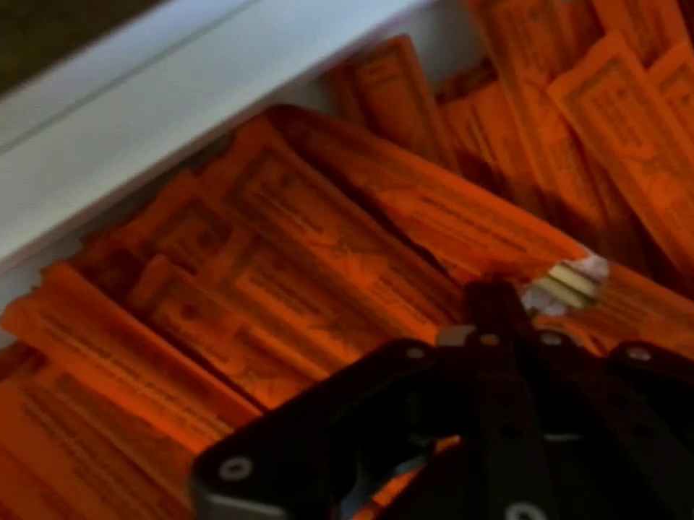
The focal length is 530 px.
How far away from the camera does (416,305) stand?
171 millimetres

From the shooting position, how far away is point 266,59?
0.361 feet

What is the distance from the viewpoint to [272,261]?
173 mm

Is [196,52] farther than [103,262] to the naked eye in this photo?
No

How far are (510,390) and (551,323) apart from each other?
7.9 centimetres

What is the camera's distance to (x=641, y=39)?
16.5cm

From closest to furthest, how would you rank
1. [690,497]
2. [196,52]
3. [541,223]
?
1. [690,497]
2. [196,52]
3. [541,223]

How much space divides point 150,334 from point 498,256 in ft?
0.356

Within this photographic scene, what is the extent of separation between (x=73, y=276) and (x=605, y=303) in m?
0.160

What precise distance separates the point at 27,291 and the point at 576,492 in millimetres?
152

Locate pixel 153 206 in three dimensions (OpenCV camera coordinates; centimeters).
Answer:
(-5.7, -1.6, 16.2)

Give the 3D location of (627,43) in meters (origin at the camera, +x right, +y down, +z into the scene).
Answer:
(0.090, -0.070, 0.164)

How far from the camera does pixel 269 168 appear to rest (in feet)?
0.547

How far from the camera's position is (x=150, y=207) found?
162mm

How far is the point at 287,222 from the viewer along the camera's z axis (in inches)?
6.74

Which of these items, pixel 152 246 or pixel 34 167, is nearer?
pixel 34 167

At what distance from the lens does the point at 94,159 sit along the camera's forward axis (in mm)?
109

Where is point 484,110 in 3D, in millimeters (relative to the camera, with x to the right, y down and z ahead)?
(46, -50, 175)

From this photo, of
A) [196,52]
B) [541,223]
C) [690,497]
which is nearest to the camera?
[690,497]

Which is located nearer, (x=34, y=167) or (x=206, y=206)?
(x=34, y=167)

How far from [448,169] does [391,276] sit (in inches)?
1.58

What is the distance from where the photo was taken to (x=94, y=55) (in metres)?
0.104

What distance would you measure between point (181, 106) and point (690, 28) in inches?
6.64
